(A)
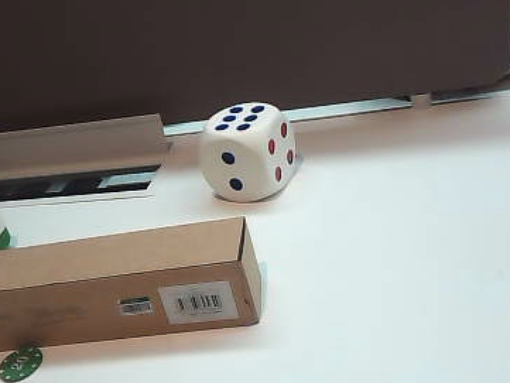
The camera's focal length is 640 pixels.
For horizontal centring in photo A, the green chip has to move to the right.
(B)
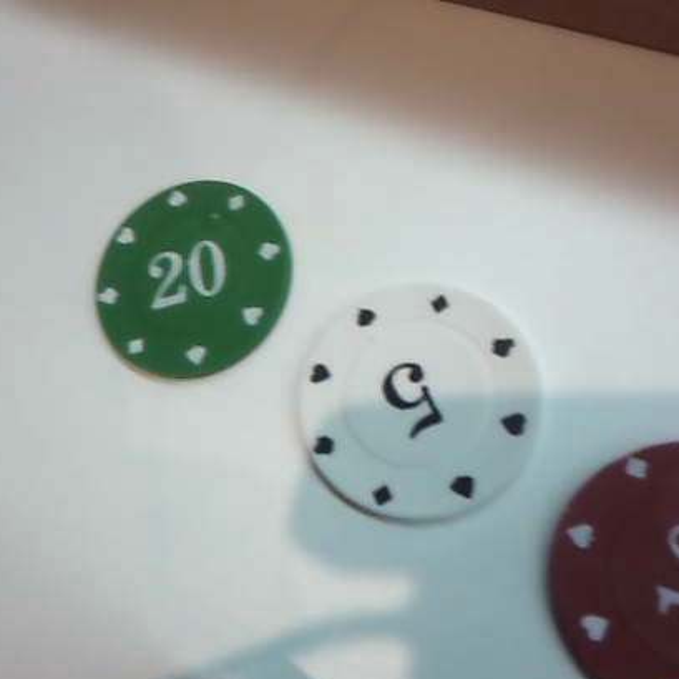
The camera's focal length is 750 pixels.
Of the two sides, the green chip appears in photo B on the left.
